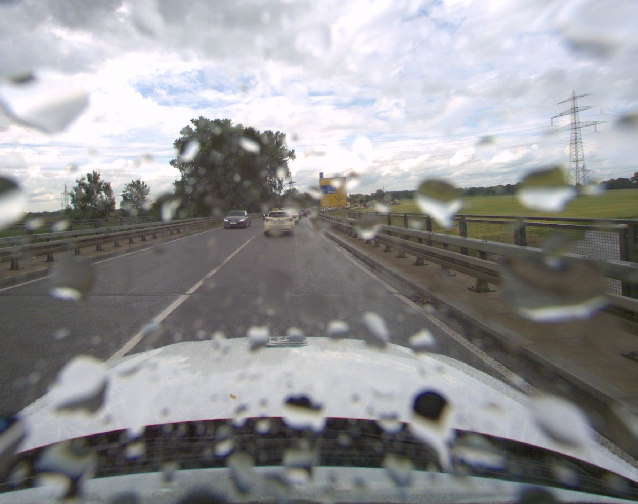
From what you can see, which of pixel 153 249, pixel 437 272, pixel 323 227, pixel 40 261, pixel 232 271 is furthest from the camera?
pixel 323 227

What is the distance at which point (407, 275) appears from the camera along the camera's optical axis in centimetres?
772

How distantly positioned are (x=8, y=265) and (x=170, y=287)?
6.05 m

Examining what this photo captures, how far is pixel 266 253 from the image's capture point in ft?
39.2

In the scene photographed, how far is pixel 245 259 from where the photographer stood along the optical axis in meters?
10.5

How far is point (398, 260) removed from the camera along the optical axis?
974cm

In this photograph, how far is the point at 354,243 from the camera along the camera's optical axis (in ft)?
47.4

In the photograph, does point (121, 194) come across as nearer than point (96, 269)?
No

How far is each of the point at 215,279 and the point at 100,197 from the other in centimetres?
4869

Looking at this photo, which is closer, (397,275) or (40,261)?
(397,275)

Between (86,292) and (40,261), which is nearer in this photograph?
(86,292)

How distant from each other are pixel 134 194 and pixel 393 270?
5745cm

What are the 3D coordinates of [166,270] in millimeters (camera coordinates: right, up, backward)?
(-3891, -475, -8645)

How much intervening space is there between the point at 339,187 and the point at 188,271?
4726 centimetres

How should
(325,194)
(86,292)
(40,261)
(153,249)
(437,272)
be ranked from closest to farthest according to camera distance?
(86,292) < (437,272) < (40,261) < (153,249) < (325,194)

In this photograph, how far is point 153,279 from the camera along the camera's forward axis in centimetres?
759

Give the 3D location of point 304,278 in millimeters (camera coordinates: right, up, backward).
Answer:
(-335, -547, -7854)

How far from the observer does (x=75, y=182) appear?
43.5 m

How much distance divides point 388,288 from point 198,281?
12.6ft

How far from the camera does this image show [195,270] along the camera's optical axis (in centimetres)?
863

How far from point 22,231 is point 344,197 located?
155 feet

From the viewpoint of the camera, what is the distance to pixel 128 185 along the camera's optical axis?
55.0 m

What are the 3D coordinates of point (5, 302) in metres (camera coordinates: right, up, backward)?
(-5.36, -0.88, -5.51)
